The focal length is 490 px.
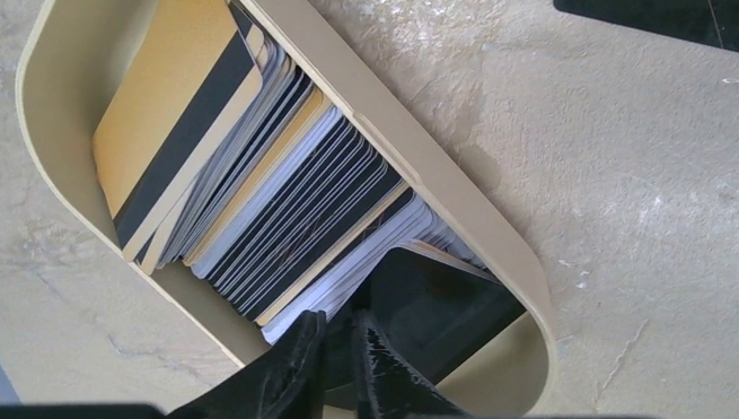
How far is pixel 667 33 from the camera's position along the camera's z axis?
13.7 centimetres

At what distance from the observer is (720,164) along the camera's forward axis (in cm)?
14.6

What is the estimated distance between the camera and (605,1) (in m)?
0.138

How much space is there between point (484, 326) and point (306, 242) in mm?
63

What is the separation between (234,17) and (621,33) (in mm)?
106

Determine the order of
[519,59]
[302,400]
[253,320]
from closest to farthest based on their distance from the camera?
1. [302,400]
2. [519,59]
3. [253,320]

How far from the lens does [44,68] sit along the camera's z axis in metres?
0.149

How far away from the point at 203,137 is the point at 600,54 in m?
0.116

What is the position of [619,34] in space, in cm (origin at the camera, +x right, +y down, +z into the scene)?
(7.1, -4.9, 14.0)

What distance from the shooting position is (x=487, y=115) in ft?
0.520

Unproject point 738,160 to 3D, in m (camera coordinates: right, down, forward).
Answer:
(0.109, -0.014, 0.144)

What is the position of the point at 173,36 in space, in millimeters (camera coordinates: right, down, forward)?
(-56, -49, 139)

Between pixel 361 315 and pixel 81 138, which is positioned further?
pixel 81 138

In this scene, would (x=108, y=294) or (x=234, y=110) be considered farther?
(x=108, y=294)

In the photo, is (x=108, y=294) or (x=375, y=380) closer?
(x=375, y=380)

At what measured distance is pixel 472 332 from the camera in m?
0.156

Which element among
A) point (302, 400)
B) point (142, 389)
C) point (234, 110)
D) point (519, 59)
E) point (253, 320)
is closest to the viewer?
point (302, 400)

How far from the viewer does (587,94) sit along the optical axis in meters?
0.148

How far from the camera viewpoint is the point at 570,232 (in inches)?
6.56

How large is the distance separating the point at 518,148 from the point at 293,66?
7.8 cm

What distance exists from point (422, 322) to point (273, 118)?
0.259 feet

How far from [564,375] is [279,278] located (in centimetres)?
12.0

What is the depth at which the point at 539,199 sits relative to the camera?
0.165 meters
